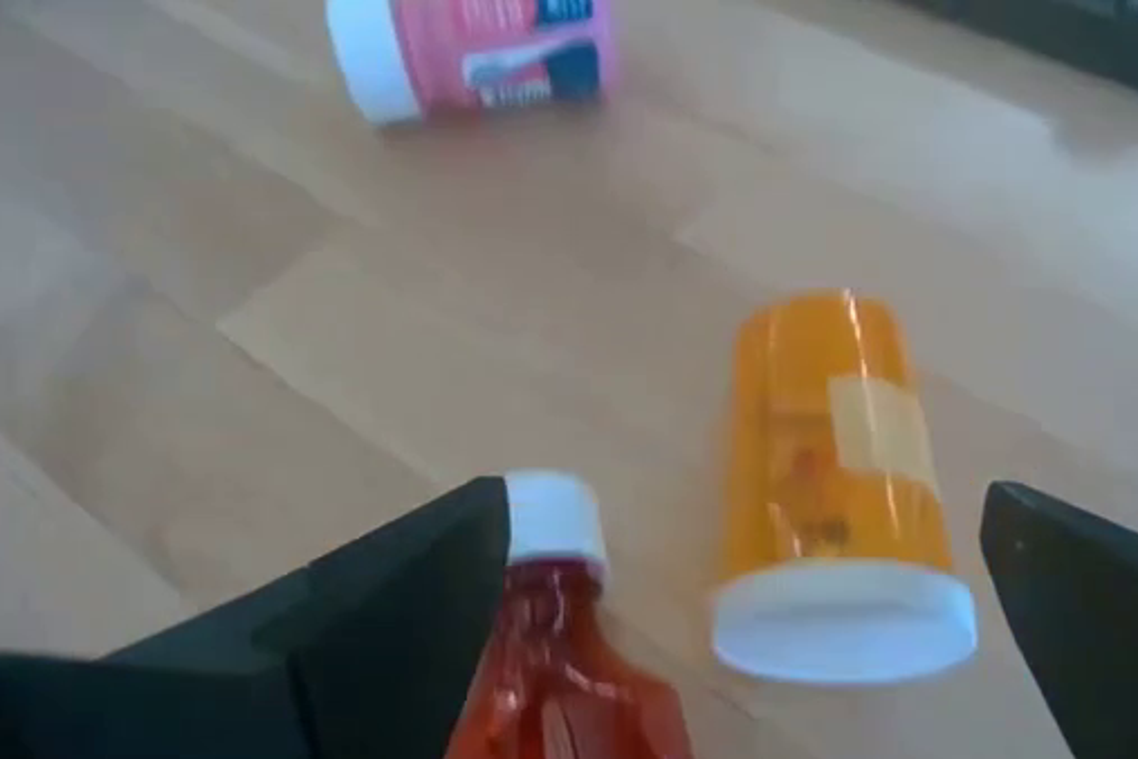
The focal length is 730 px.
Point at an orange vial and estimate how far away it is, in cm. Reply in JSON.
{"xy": [836, 506], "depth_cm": 12.2}
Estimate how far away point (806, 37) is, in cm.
25.8
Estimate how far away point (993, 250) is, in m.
0.206
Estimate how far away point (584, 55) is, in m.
0.219
